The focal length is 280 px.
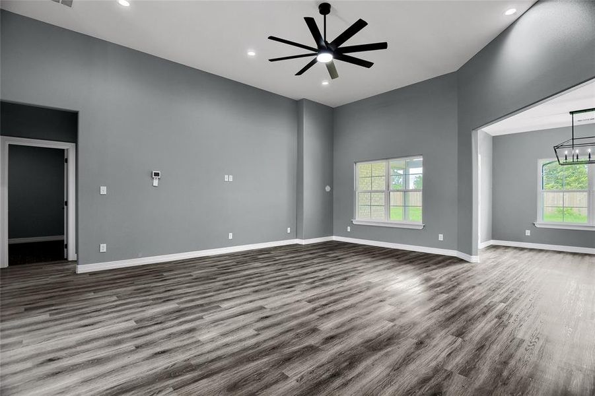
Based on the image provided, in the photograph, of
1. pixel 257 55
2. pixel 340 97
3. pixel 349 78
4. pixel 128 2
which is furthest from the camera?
pixel 340 97

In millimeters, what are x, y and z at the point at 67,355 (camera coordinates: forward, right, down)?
(1968, -1636, 1121)

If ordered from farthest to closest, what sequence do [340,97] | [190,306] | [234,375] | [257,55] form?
1. [340,97]
2. [257,55]
3. [190,306]
4. [234,375]

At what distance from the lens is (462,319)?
260 centimetres

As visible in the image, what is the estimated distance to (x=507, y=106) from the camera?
12.7 feet

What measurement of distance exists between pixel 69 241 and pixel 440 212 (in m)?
7.13

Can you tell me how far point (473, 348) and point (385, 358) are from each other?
74 centimetres

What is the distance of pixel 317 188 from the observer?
721cm

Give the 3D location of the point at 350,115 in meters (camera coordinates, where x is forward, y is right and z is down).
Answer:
(7.28, 1.39, -2.17)

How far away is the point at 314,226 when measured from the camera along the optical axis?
23.4ft

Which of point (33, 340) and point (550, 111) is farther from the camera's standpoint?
point (550, 111)

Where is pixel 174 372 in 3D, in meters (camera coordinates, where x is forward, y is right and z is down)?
(1.78, -0.79, 1.12)

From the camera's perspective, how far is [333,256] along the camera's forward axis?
5.43 meters

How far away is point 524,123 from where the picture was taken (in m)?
6.18

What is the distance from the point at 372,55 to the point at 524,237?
585cm

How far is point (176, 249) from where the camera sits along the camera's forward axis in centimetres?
500

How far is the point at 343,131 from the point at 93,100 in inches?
213

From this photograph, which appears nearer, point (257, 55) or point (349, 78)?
point (257, 55)

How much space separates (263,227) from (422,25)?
4.66 metres

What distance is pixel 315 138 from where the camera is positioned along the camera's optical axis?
7.21m

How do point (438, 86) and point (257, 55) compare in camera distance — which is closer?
point (257, 55)

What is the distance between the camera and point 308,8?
11.6 feet

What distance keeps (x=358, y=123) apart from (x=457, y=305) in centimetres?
516
